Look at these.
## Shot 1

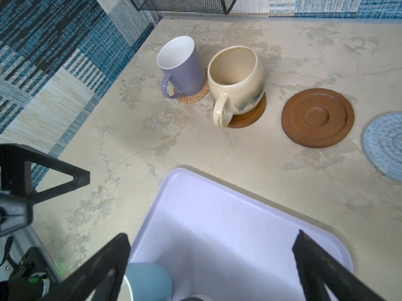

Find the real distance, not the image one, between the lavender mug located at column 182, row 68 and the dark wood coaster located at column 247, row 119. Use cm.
Around 16.1 centimetres
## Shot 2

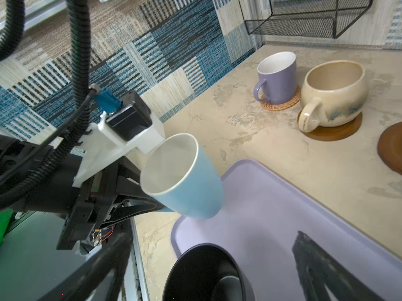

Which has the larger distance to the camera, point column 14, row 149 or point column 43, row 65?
Point column 43, row 65
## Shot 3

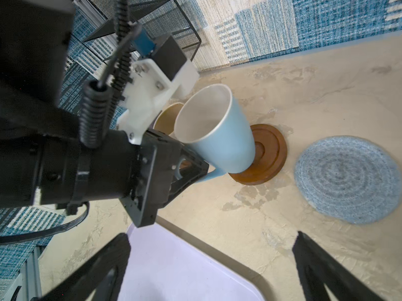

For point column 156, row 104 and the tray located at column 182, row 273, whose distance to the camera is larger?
The tray located at column 182, row 273
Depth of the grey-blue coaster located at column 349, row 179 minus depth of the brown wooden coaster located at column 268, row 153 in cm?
Around -7.7 centimetres
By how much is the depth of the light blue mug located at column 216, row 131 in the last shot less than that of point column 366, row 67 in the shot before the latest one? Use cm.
19.5 centimetres
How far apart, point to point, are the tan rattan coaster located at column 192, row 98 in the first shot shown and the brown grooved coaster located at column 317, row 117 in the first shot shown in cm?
Around 26.4 centimetres
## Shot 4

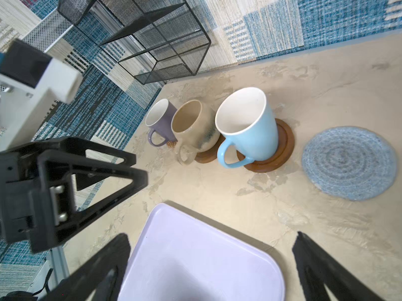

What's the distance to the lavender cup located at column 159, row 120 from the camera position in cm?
Around 44.0 centimetres
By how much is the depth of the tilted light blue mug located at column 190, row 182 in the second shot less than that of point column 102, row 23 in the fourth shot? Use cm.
48.8 centimetres
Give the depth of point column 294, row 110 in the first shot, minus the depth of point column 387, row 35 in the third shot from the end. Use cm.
-9.2 centimetres
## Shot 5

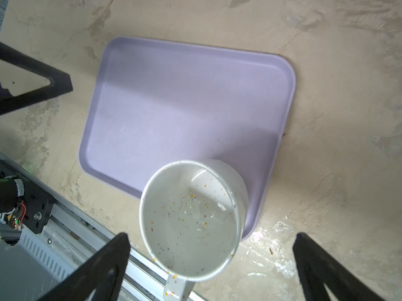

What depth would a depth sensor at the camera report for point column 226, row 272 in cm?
Around 22.0 centimetres
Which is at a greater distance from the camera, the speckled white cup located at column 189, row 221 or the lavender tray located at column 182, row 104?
The lavender tray
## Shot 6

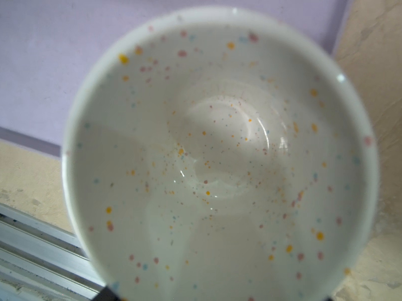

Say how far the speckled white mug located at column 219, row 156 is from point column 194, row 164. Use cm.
Around 2.1 centimetres
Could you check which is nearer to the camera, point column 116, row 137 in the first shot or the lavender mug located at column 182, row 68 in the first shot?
The lavender mug located at column 182, row 68 in the first shot
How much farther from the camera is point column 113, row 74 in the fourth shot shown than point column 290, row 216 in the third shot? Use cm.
50.5 centimetres
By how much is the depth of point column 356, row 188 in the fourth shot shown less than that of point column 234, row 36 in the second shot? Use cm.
48.7 centimetres
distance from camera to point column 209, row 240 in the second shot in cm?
Around 29.9 centimetres
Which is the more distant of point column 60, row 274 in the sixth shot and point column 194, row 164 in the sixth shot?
Point column 60, row 274 in the sixth shot
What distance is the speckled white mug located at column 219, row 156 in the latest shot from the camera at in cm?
Around 13.3 centimetres
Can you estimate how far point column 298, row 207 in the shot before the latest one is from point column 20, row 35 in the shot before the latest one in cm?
Around 64.4 centimetres
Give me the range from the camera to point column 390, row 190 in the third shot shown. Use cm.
Around 16.9 centimetres
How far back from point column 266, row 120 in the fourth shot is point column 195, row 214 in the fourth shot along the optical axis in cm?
Around 11.8 centimetres
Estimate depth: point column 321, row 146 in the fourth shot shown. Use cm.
Around 25.6 centimetres
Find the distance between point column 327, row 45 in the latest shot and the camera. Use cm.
Around 11.4 centimetres
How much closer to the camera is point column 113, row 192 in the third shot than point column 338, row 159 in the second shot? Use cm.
14.3 centimetres
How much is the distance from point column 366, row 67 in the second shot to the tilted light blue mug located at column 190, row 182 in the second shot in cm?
Around 49.7 centimetres
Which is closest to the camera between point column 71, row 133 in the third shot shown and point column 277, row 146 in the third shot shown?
Point column 71, row 133 in the third shot shown
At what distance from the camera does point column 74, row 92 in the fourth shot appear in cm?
Around 17.2 centimetres
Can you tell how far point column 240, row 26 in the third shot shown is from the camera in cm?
Around 41.4 centimetres
